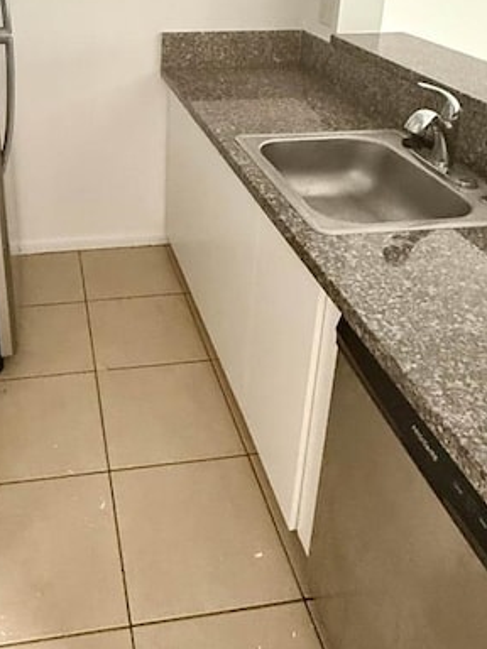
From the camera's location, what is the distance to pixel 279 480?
5.93ft

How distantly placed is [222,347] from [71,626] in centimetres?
94

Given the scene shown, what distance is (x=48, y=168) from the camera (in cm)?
310

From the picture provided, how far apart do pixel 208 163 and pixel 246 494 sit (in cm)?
101

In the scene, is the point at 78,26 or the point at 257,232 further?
the point at 78,26

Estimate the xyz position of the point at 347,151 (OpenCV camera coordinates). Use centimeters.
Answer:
(30, -50, 219)

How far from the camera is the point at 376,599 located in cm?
133

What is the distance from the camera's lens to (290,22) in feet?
9.91

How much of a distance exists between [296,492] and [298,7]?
2081 mm

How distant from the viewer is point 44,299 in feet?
9.60

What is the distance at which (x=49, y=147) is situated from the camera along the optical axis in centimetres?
306

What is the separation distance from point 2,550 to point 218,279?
963 millimetres

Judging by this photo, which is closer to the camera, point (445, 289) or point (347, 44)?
point (445, 289)

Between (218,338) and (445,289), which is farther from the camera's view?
(218,338)

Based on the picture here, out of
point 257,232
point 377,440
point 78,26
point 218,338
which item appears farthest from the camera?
point 78,26

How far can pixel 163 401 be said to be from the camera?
95.0 inches

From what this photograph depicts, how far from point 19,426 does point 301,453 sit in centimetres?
101

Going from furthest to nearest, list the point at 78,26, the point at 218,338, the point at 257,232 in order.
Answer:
the point at 78,26 > the point at 218,338 > the point at 257,232

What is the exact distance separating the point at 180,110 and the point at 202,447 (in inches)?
50.6

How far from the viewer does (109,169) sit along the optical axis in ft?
10.4

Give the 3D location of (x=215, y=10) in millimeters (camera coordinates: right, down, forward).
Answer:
(-101, -1203, 2940)

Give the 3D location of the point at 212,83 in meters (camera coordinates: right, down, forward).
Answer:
(-0.11, -0.87, 2.77)

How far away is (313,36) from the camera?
2891mm
